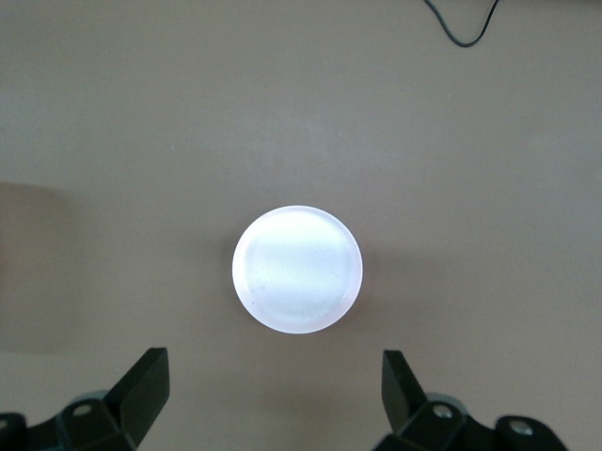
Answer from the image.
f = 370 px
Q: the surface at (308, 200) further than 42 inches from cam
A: No.
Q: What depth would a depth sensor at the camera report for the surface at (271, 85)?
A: Depth: 20.0 inches.
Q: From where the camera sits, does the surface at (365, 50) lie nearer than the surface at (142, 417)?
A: No.
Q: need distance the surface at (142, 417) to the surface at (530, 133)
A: Approximately 22.4 inches.
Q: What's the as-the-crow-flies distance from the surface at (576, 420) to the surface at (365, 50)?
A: It comes to 24.8 inches.
